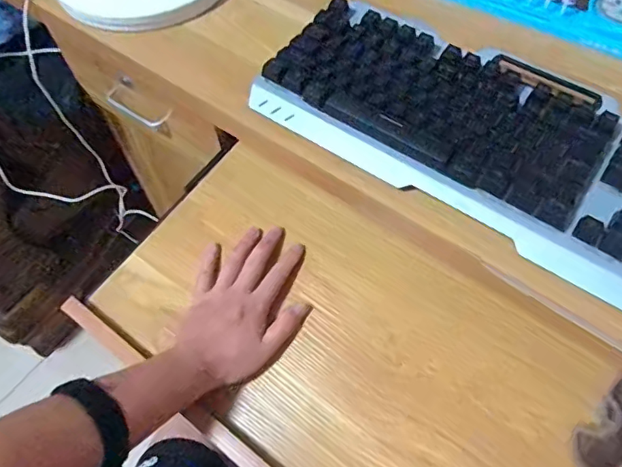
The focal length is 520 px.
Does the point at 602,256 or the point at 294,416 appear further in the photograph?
the point at 294,416

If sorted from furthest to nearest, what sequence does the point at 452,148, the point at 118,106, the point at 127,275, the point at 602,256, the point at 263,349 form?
1. the point at 118,106
2. the point at 127,275
3. the point at 263,349
4. the point at 452,148
5. the point at 602,256

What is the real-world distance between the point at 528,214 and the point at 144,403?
32.6cm

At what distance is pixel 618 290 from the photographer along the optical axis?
1.183ft

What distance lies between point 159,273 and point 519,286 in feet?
1.199

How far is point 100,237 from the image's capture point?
106.2 cm

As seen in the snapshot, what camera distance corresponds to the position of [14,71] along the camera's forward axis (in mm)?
745

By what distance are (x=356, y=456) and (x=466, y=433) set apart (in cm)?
10.0

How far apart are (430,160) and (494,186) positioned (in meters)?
0.054

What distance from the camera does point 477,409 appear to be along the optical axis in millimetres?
468

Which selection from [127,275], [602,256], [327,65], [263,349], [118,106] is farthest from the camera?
[118,106]

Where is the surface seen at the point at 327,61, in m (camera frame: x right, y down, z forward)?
(0.016, -0.152, 0.448)

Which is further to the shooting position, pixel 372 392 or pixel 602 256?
pixel 372 392

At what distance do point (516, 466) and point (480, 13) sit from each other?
0.442 m

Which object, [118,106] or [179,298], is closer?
[179,298]

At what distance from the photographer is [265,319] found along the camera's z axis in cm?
50.8

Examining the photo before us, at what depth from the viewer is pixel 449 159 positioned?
0.401 m

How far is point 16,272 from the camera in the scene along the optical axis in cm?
99.9

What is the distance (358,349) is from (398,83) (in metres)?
0.252

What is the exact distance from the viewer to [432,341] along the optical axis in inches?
19.77

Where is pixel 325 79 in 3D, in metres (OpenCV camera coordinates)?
(0.013, -0.134, 0.441)

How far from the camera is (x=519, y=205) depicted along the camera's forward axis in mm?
377

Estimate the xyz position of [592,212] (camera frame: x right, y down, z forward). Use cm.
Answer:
(20.9, -1.6, 36.9)
